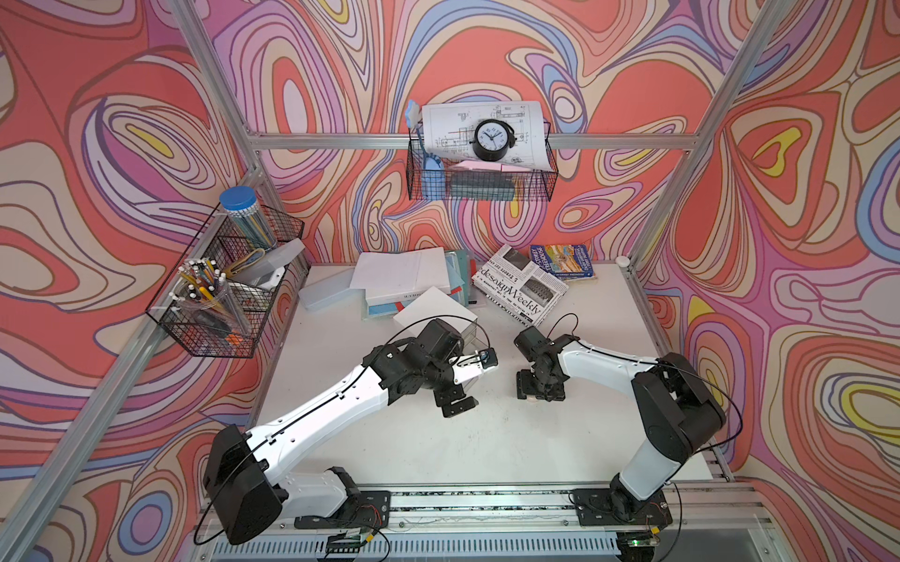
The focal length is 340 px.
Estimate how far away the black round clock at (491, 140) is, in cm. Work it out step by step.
Opposite edges: (474, 131), (508, 148)
Actual size ≈ 9.0 cm
Apparent size = sqrt((508 - 474)^2 + (148 - 131)^2) = 38 px
Depth = focal length * actual size / apparent size = 340 * 9.0 / 38 = 80.5 cm
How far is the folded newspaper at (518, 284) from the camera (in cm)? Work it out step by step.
Opposite edges: (487, 262), (549, 306)
Actual size ≈ 23.6 cm
Apparent size = sqrt((549 - 487)^2 + (306 - 262)^2) = 76 px
Depth = focal length * actual size / apparent size = 340 * 23.6 / 76 = 105.6 cm
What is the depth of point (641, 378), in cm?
49.4
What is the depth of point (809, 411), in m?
0.646
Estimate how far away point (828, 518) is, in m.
0.620
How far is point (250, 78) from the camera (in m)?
0.811
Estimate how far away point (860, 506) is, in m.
0.567
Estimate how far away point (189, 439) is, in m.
0.731
